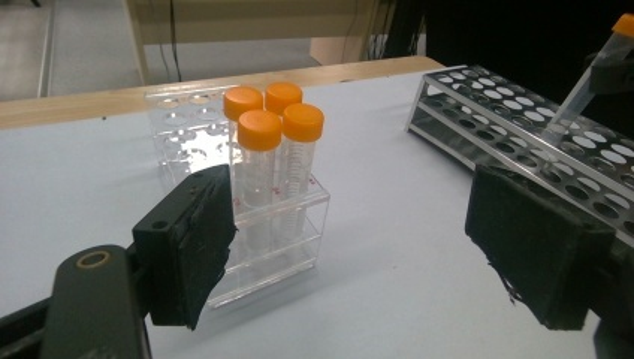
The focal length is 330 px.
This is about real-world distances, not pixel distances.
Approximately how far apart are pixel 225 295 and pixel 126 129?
222mm

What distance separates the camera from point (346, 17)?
164.2 cm

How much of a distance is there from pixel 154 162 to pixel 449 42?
1385mm

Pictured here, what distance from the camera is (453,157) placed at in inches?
14.57

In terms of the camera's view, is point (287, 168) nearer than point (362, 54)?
Yes

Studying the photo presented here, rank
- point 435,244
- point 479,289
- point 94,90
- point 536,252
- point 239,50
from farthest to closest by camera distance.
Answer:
point 239,50
point 94,90
point 435,244
point 479,289
point 536,252

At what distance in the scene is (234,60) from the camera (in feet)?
6.914

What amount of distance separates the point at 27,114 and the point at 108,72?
5.898 feet

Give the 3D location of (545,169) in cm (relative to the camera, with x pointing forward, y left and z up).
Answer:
(28.8, -20.4, 0.9)

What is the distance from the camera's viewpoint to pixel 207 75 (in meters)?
1.901

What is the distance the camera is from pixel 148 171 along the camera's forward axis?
0.954ft

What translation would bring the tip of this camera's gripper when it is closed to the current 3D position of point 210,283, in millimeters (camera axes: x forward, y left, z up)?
(-32, 36, -24)

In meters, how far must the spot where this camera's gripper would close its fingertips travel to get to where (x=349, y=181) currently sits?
0.205

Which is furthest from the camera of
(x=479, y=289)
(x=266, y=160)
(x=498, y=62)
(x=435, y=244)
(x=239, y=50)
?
(x=239, y=50)

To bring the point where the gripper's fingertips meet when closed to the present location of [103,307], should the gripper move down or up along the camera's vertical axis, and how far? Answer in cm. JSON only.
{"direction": "down", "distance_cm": 1.8}

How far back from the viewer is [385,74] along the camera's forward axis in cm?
57.8

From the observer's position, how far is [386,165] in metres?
0.343

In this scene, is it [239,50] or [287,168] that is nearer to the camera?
[287,168]

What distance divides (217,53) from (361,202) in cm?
218.5

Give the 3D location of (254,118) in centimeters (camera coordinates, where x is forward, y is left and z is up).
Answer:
(15.4, 2.9, 2.9)

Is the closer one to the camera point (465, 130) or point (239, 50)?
point (465, 130)

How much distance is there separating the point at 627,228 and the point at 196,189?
1.037 ft

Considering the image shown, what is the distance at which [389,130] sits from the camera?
1.296 ft

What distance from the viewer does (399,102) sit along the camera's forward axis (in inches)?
17.98

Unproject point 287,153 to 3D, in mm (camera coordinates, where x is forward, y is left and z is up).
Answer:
(175, 16, 14)

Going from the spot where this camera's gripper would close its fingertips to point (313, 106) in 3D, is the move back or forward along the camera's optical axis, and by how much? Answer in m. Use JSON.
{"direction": "forward", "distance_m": 0.057}

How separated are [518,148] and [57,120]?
0.490 meters
